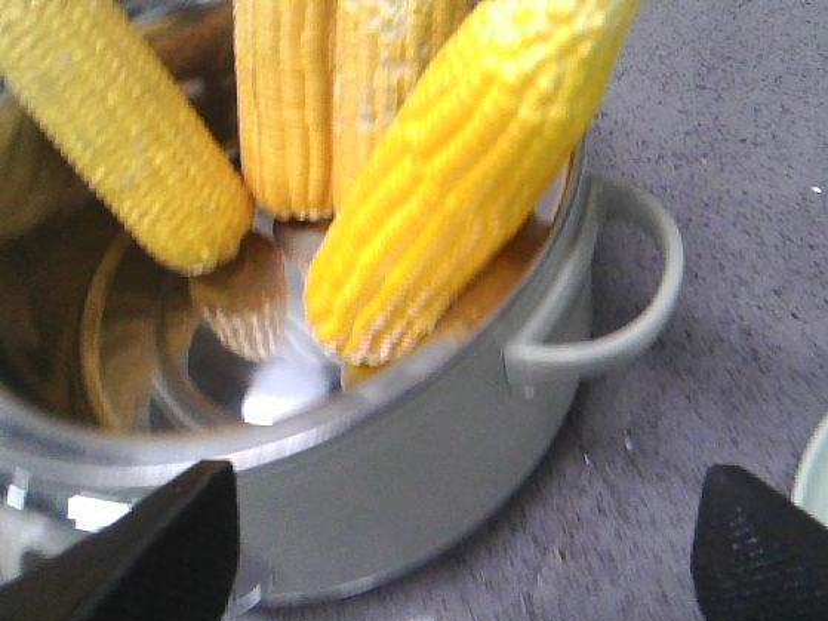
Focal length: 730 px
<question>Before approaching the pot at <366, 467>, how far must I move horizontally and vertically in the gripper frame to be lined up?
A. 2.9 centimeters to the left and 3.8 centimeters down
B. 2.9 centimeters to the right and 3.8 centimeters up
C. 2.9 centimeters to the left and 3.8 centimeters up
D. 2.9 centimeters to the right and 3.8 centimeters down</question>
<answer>A</answer>
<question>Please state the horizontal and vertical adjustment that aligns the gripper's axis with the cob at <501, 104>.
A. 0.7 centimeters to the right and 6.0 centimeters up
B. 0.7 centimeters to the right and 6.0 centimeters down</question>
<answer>A</answer>
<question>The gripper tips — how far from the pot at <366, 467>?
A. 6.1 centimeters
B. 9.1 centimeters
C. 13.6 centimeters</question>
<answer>B</answer>
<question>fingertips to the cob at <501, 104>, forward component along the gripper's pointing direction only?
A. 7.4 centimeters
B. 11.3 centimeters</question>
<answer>A</answer>
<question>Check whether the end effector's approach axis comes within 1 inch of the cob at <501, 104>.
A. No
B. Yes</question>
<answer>A</answer>
